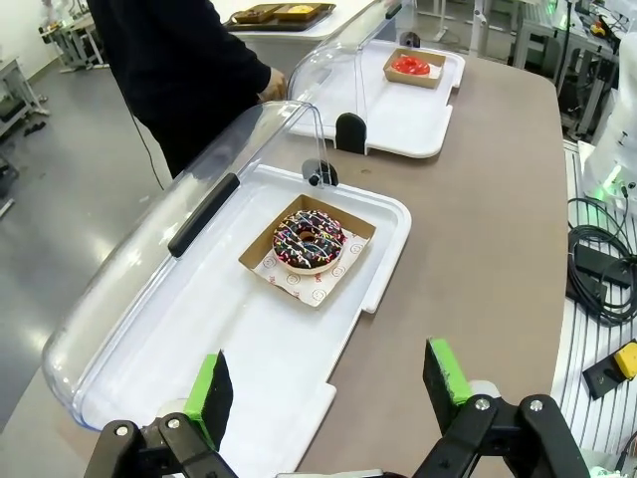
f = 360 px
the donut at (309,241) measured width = 9.4 centimetres.
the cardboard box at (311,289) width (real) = 12.6 centimetres.
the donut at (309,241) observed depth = 49.3 centimetres.
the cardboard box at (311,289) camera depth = 45.5 centimetres.
